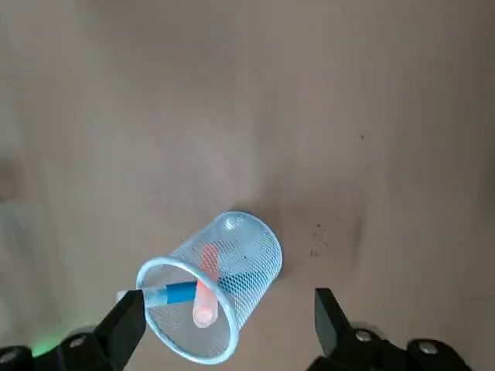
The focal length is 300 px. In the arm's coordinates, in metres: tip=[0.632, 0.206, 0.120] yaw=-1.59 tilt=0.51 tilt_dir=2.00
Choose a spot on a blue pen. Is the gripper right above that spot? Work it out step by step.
Blue pen: at (174, 293)
Where the gripper would land: (301, 209)
Offset right in the image ≈ -0.073 m
Offset up in the image ≈ -0.051 m
Image right, in the arm's axes = (cos(yaw), sin(yaw)) = (cos(-1.59), sin(-1.59)) = (-0.019, -1.000)
Image up, in the arm's axes = (-sin(yaw), cos(yaw)) = (1.000, -0.019)
Move = offset right × image right + offset up × image up = -0.073 × (-0.019, -1.000) + (-0.051) × (1.000, -0.019) = (-0.050, 0.074) m
Goal = tip + move = (0.632, 0.206) + (-0.050, 0.074) = (0.582, 0.280) m
Length of the move = √((-0.050)² + 0.074²) = 0.089 m
Lined up (within 0.02 m)? 0.089 ≥ 0.02, so no
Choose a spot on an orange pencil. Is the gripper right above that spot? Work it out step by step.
Orange pencil: at (204, 296)
Where the gripper would land: (301, 209)
Offset right in the image ≈ -0.033 m
Offset up in the image ≈ -0.030 m
Image right, in the arm's axes = (cos(yaw), sin(yaw)) = (cos(-1.59), sin(-1.59)) = (-0.019, -1.000)
Image up, in the arm's axes = (-sin(yaw), cos(yaw)) = (1.000, -0.019)
Move = offset right × image right + offset up × image up = -0.033 × (-0.019, -1.000) + (-0.030) × (1.000, -0.019) = (-0.029, 0.034) m
Goal = tip + move = (0.632, 0.206) + (-0.029, 0.034) = (0.603, 0.240) m
Length of the move = √((-0.029)² + 0.034²) = 0.045 m
Lined up (within 0.02 m)? 0.045 ≥ 0.02, so no
